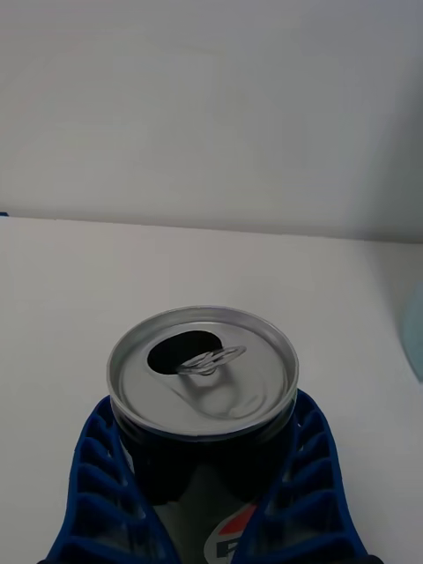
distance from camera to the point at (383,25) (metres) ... 0.20
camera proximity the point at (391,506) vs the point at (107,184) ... point at (391,506)
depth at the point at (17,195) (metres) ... 0.35
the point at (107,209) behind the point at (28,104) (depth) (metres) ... 0.06
